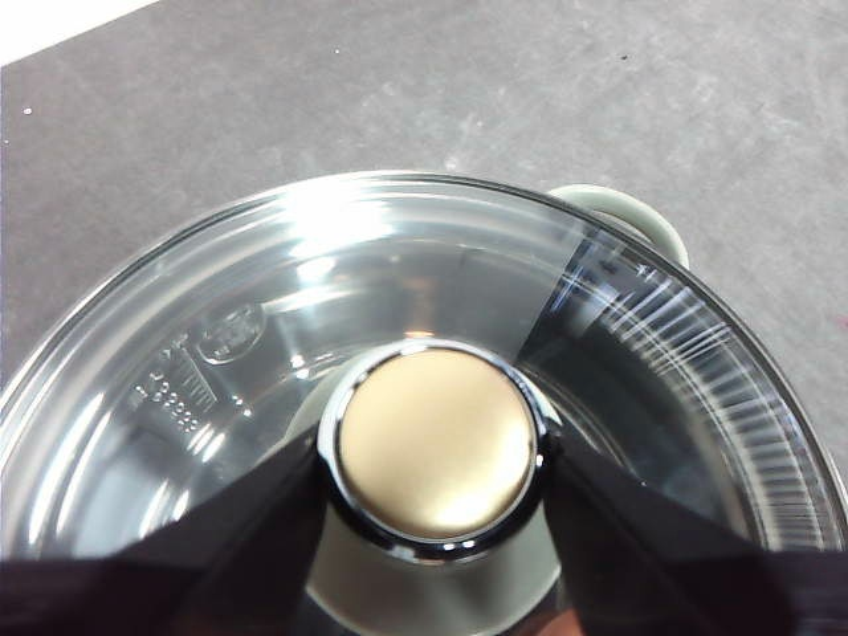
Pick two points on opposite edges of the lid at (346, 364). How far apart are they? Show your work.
Physical span ~ 22.7 cm
Endpoints: (23, 368), (768, 359)
Span in the image = sqrt((768 - 23)**2 + (368 - 359)**2) = 745 px
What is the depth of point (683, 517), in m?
0.088
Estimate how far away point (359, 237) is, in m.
0.221
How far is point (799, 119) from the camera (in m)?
0.453
